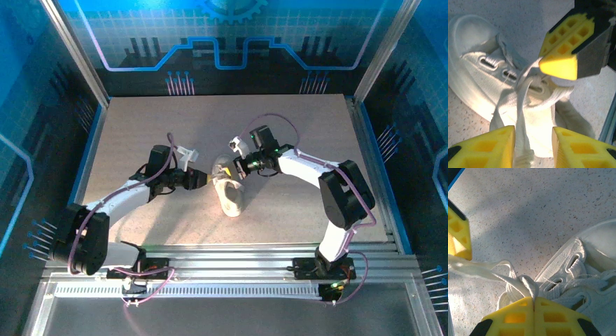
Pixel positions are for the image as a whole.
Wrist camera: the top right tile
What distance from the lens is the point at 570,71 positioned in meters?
0.132

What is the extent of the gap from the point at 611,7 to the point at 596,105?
1.043ft

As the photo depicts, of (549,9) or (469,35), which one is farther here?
(549,9)

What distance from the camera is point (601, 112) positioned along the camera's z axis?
39.4 centimetres

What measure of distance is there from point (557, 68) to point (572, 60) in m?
0.019

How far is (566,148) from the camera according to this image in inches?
2.45

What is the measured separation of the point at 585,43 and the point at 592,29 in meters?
0.015

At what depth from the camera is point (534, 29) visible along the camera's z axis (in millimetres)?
321

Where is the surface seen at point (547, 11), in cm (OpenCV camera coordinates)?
(4.3, -20.5, 38.4)

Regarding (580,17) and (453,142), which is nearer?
(580,17)

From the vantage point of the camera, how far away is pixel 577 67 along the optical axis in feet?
0.422

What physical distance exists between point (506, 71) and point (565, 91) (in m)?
0.074

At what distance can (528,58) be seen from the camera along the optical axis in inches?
10.95

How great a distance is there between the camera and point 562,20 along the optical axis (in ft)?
0.470

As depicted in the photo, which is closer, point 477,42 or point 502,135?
point 502,135

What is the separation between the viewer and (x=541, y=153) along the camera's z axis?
20.8 cm

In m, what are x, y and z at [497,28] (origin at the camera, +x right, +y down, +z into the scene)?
(-0.064, -0.104, 0.253)

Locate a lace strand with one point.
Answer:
(521, 119)
